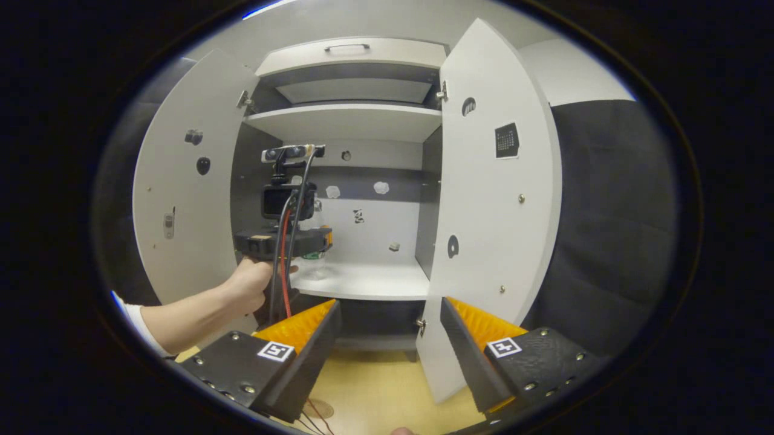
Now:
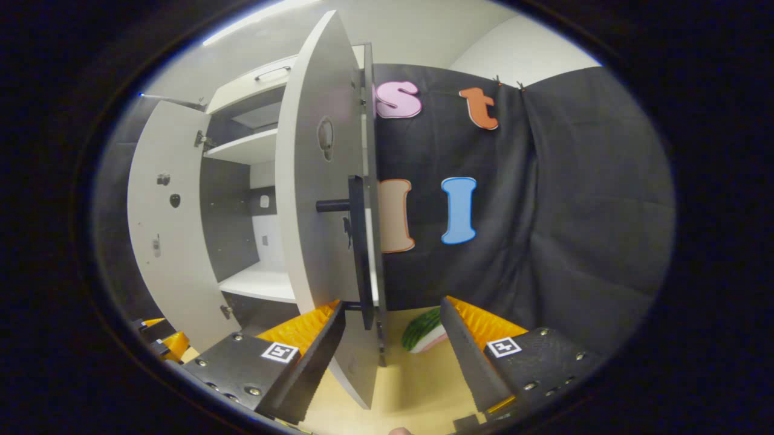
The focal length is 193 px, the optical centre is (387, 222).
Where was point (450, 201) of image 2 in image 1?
hidden
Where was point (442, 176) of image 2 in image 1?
hidden
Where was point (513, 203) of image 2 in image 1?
hidden
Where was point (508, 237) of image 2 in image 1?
hidden
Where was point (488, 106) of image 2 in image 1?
hidden
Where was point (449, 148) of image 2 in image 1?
hidden
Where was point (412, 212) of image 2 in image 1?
hidden
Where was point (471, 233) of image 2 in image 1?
hidden
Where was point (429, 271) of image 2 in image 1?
hidden
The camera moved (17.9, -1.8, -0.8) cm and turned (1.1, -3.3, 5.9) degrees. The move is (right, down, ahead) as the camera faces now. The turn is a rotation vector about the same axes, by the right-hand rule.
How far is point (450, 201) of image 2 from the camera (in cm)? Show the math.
Same point in image 1: hidden, so can't triangulate
Depth: about 73.5 cm
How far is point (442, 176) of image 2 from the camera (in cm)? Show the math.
Same point in image 1: hidden, so can't triangulate
Depth: about 71.5 cm
